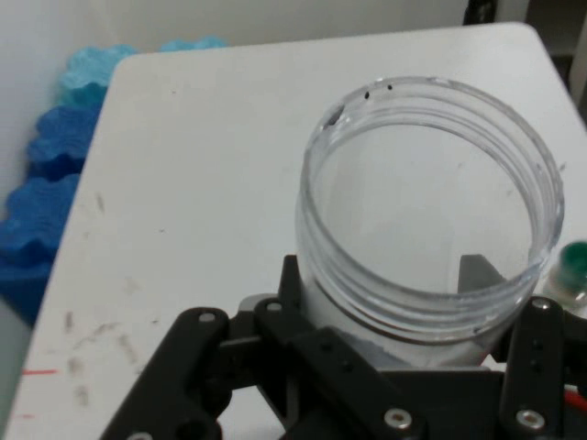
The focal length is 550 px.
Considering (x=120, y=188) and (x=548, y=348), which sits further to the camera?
(x=120, y=188)

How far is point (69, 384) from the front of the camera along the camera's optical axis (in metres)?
0.503

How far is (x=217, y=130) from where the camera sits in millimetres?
696

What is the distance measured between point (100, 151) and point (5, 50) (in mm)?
235

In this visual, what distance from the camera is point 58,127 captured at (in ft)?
2.639

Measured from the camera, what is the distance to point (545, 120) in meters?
0.654

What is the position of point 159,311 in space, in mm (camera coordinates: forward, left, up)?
(540, 131, -89)

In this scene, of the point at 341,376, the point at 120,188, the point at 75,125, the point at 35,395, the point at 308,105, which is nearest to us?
the point at 341,376

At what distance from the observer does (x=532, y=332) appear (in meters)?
0.129

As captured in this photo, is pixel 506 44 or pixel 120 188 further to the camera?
pixel 506 44

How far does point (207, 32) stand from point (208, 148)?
450mm

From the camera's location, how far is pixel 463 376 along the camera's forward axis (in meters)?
0.119

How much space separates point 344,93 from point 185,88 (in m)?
0.217

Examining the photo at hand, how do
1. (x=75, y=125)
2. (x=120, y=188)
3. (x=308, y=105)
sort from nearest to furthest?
(x=120, y=188), (x=308, y=105), (x=75, y=125)

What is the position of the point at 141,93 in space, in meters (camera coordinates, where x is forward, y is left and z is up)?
(0.762, 0.208, 0.173)

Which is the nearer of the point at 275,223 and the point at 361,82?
the point at 275,223

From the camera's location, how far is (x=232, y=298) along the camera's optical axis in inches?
21.27

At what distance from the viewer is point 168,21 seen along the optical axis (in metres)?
1.030

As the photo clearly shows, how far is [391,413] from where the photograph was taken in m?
0.096

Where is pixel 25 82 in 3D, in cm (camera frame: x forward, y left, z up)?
(81.2, 38.9, 19.9)

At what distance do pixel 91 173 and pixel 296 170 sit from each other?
24.8cm

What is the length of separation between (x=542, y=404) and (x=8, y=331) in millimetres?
768

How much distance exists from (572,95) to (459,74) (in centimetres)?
64.8
